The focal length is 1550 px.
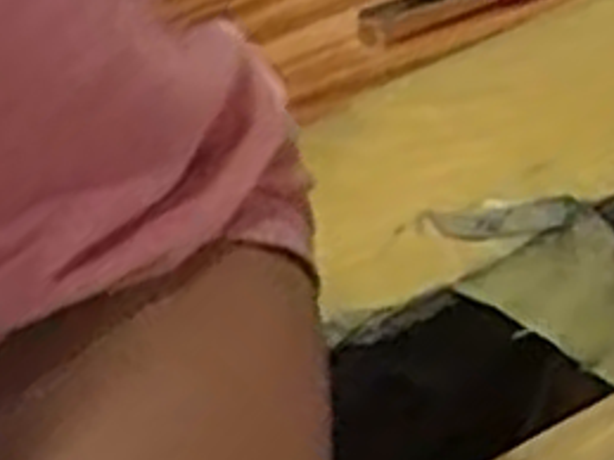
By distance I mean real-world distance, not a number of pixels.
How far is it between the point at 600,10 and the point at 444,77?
0.075 meters

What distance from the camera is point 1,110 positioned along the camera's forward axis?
0.238 metres

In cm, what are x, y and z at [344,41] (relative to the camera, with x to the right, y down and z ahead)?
(1.3, -6.4, 53.1)

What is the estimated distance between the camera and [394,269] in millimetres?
426

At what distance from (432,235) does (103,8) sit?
0.644ft

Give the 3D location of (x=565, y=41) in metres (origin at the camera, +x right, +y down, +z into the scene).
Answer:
(0.087, -0.064, 0.525)

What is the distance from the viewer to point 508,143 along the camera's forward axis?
18.86 inches

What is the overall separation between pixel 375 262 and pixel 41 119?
0.197 meters

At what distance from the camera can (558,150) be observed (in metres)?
0.473

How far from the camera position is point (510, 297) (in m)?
0.408

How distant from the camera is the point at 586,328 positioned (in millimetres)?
406

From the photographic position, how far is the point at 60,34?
24.0 centimetres

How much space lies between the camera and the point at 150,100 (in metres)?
0.256

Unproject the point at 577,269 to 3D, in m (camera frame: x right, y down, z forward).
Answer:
(0.072, 0.010, 0.411)

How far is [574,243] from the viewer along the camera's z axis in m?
0.416
